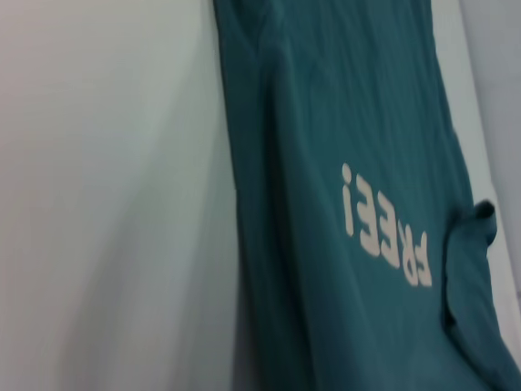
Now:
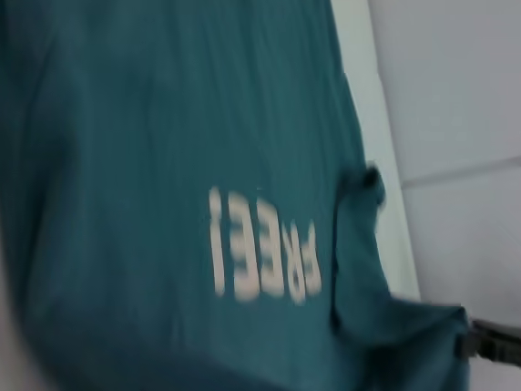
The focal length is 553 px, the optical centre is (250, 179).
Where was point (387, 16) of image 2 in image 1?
[499, 127]
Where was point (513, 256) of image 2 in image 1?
out of view
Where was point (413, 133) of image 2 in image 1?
out of view
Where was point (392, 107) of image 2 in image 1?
[505, 214]
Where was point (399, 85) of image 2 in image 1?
[513, 193]
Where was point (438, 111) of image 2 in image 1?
out of view
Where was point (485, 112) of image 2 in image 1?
out of view
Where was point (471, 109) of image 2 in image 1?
out of view
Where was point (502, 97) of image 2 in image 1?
out of view
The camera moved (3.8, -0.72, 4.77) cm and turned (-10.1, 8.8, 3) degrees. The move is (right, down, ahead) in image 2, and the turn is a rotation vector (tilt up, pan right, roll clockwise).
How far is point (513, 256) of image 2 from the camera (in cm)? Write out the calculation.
In image 1: out of view, so can't triangulate
Depth ≈ 80.8 cm
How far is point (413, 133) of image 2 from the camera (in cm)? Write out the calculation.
In image 1: out of view, so can't triangulate
Depth ≈ 90.5 cm
